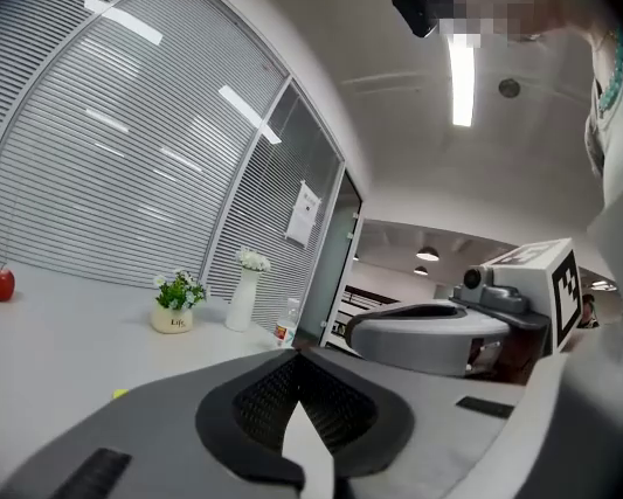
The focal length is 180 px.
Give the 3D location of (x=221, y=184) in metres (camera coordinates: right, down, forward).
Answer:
(-0.501, -0.375, 0.892)

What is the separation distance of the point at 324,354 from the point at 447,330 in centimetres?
7.3

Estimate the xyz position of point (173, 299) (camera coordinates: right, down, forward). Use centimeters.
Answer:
(-37.9, 13.6, 39.3)

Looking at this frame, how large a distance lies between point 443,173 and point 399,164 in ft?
2.567

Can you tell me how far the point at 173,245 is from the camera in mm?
725

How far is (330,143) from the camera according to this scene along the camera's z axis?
1.760 m

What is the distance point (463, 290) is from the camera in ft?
0.425

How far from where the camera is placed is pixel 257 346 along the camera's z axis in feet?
1.723

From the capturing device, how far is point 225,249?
973 millimetres

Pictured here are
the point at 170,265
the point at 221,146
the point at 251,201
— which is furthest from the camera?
the point at 251,201

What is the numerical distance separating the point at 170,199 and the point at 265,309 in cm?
104.9

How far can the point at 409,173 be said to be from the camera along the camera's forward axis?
2.717m

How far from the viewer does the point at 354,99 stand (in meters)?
2.008

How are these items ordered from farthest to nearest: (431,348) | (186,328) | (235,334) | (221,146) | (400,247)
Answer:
(400,247)
(221,146)
(235,334)
(186,328)
(431,348)

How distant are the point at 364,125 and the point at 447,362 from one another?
10.173 ft

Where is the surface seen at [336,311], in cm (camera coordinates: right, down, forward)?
(37.4, 92.6, 253.3)

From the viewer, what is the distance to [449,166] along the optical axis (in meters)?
2.389

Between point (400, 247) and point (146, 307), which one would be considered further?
point (400, 247)

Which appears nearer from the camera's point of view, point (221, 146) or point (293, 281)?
point (221, 146)

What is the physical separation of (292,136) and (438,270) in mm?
4763

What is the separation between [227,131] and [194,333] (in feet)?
3.385

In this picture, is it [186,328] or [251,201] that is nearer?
[186,328]

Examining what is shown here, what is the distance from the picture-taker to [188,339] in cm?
40.6
